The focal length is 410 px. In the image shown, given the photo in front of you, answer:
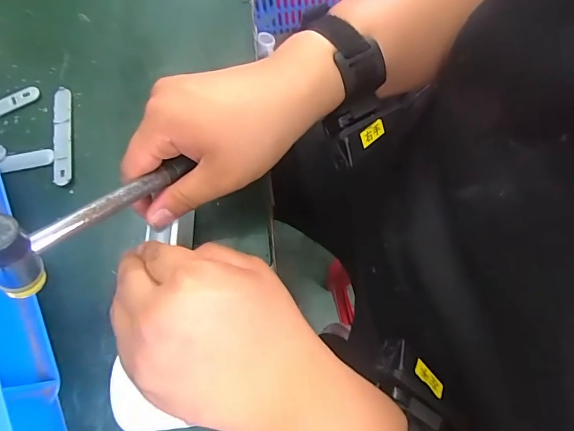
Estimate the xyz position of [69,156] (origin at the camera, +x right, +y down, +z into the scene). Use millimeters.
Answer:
(-188, -51, 354)

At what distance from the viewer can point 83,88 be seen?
0.38m

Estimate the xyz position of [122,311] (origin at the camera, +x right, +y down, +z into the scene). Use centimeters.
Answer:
(-9.2, 5.3, 22.7)

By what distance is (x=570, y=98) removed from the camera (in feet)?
0.66

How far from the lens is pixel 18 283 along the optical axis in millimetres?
231

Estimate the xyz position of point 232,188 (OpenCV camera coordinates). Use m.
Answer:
(-0.037, -0.018, 0.274)

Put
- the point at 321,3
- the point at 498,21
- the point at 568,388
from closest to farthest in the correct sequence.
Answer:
the point at 568,388
the point at 498,21
the point at 321,3

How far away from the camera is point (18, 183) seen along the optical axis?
1.157ft

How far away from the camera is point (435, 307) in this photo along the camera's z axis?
292 mm

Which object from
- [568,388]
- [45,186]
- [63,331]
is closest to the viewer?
[568,388]

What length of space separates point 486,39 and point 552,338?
17.0 cm

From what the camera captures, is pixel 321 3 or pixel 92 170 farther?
pixel 321 3

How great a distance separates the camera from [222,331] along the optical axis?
205mm

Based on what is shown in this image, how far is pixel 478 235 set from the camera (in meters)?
0.26

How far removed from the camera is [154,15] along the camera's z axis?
39.8 cm

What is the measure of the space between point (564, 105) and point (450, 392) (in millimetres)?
177

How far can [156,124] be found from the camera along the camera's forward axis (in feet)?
0.81

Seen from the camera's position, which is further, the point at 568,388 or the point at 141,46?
the point at 141,46

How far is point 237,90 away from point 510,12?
0.16 metres

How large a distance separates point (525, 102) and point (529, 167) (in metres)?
0.04

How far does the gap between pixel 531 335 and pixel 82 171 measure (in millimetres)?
348

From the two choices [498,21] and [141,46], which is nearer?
[498,21]

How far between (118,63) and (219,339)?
0.960 ft
